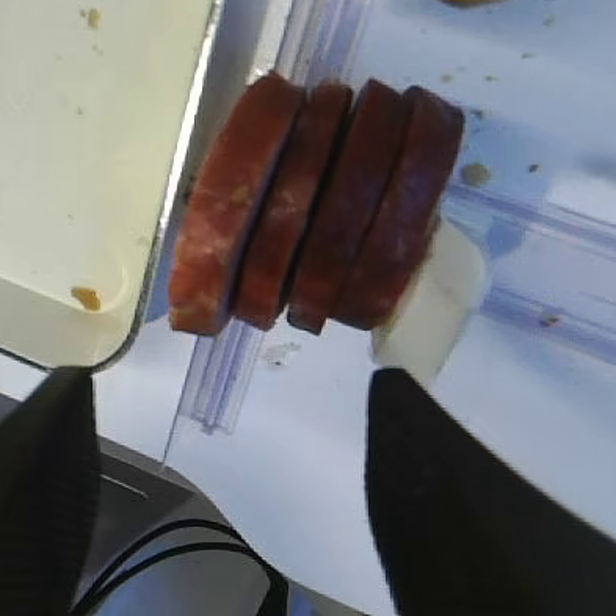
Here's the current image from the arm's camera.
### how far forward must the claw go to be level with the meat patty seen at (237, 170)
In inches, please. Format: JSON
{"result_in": 2}

